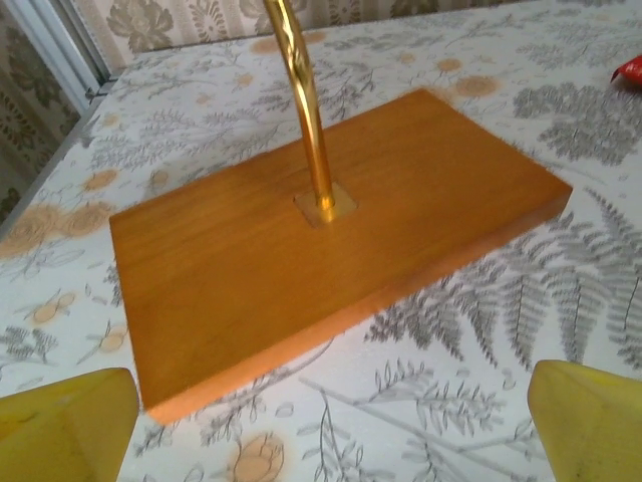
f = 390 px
Query: Which sits closer to the camera, the point at 334,49 or the point at 101,251, in this frame?
Result: The point at 101,251
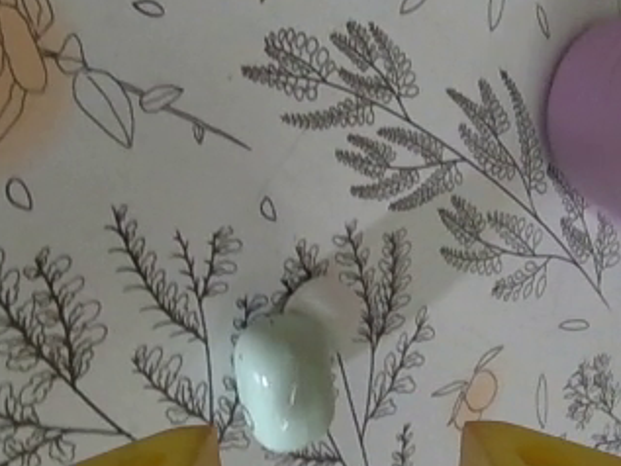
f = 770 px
Query: Which sits closer to the camera, the point at 316,410 or the point at 75,190, in this frame?
Result: The point at 75,190
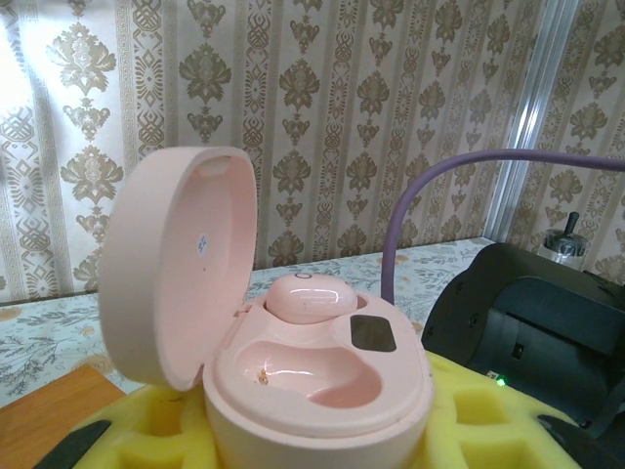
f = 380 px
Query: Which sits closer to the camera, the point at 69,291 or the point at 509,210, in this frame?
Result: The point at 69,291
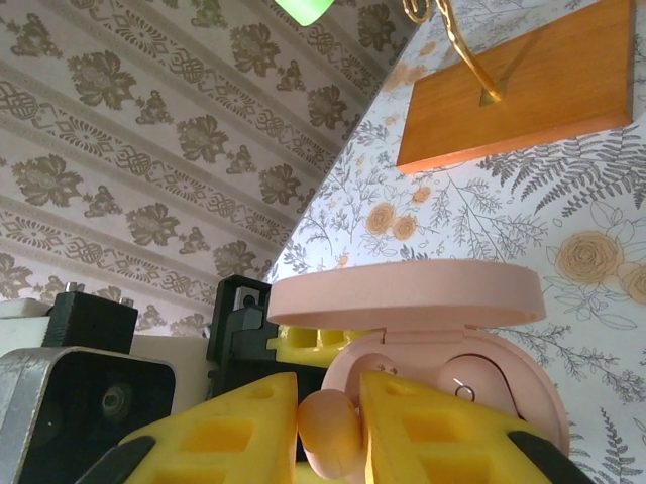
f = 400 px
Query: Which sits closer to the camera, the point at 488,316 or the point at 391,175, in this frame?
Result: The point at 488,316
